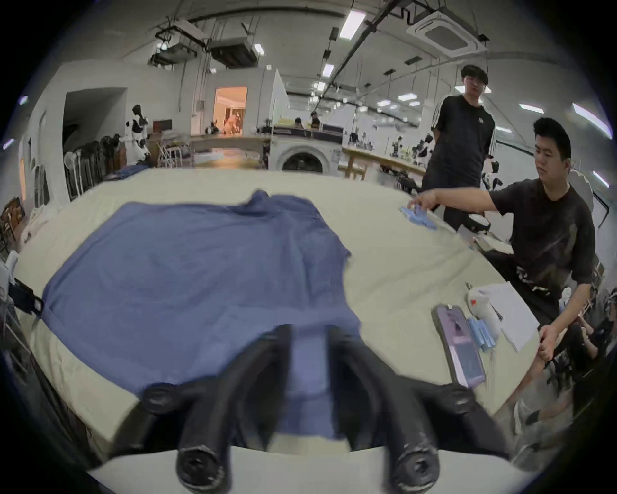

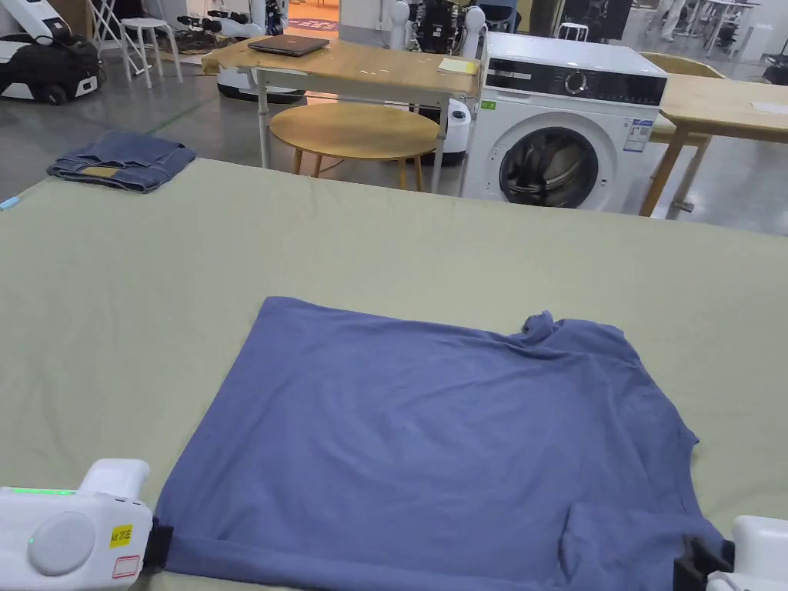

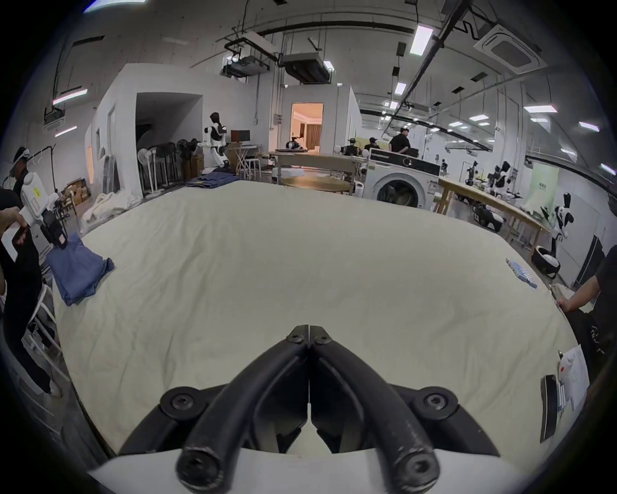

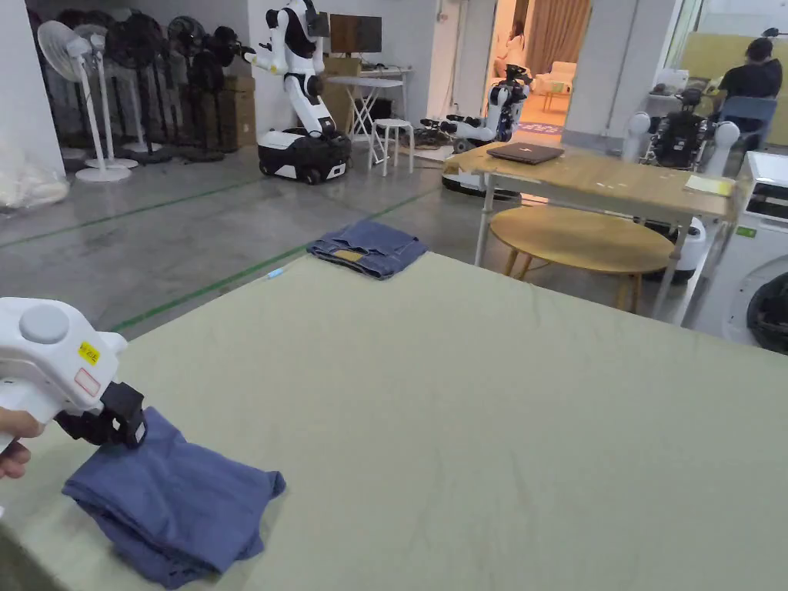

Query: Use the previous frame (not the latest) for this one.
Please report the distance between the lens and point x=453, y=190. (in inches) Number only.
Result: 44.3
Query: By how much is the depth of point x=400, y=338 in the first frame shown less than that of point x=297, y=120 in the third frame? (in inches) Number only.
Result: 214.1
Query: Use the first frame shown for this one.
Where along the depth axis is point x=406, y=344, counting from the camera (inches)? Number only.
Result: 8.3
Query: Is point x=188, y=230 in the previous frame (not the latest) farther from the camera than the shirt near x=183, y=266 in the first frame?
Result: yes
